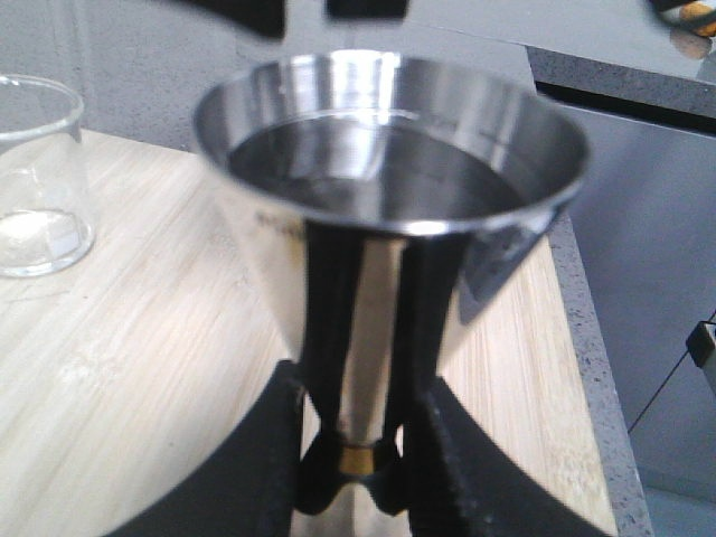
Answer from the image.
Depth to pixel (376, 443), please. No need to be exact.
Answer:
10 cm
Guess how far pixel (119, 433) is from the lens. No need to be exact.
Answer:
18 cm
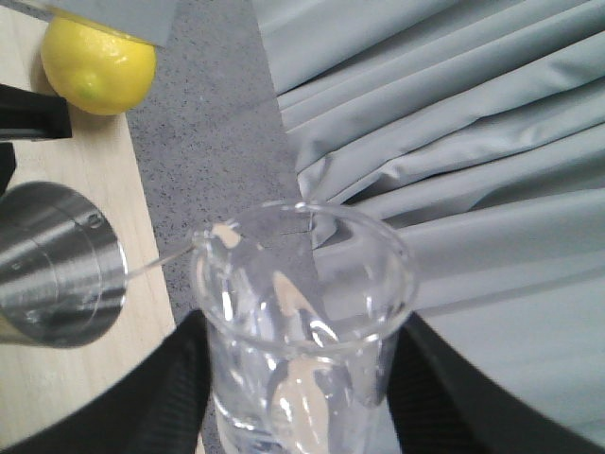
Depth to pixel (435, 90), please. No need to be exact.
Answer:
58 cm
Guess how far pixel (3, 424) is from the lens. No need to be exact.
Answer:
22 cm
